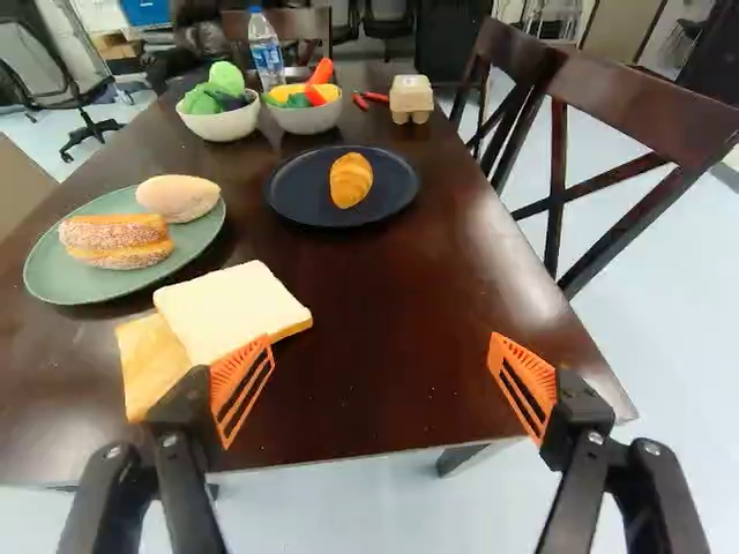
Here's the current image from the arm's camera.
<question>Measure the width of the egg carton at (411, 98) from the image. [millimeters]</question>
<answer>My estimate is 98 mm.</answer>
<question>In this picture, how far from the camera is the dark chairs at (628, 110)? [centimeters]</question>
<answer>That's 40.0 cm.</answer>
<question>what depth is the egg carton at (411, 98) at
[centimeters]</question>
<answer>That's 59.8 cm.</answer>
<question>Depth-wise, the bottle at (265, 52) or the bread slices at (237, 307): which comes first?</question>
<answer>Should be the bread slices.</answer>
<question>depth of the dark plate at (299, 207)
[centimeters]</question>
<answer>Approximately 43.0 cm.</answer>
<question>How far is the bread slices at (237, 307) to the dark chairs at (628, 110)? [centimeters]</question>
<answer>They're about 60.7 cm apart.</answer>
